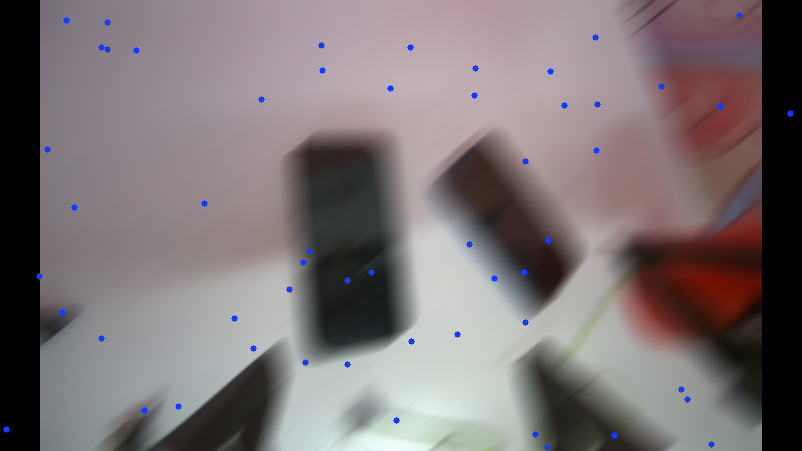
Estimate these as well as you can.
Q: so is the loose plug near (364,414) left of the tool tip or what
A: yes
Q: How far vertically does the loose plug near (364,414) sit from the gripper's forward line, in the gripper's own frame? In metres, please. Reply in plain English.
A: 0.110 m down.
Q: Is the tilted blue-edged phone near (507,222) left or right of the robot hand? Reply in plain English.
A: That's right.
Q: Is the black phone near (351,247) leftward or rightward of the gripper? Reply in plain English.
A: Left, no doubt.
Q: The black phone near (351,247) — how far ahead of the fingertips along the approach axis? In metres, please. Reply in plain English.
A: The black phone near (351,247) is 0.101 m ahead.
